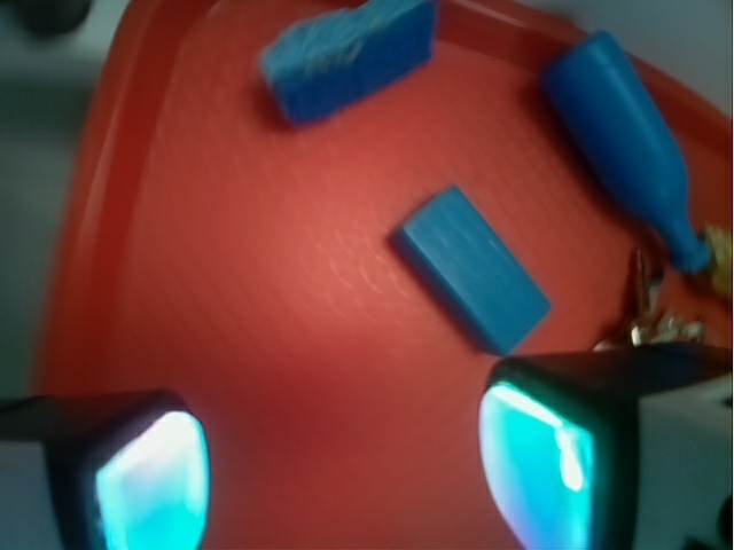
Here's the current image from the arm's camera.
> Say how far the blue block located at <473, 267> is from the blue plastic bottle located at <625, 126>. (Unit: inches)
Roughly 3.6 in in a straight line.
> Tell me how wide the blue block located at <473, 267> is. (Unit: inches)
Probably around 1.2 in.
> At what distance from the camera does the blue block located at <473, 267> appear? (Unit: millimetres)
I'd estimate 139 mm.
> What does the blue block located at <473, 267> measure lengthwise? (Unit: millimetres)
Approximately 62 mm.
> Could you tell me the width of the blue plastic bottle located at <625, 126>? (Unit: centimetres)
3.5 cm, roughly.
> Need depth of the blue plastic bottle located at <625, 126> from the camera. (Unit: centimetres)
The blue plastic bottle located at <625, 126> sits about 14.6 cm away.
